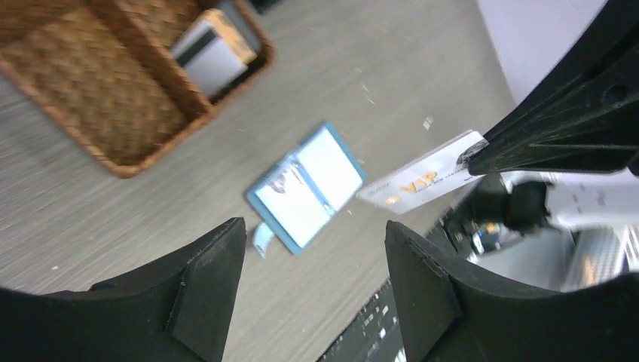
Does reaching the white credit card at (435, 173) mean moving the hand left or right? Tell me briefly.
Should be right.
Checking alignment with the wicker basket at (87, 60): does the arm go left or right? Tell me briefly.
My answer: left.
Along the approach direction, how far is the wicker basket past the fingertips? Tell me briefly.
The wicker basket: 21.0cm.
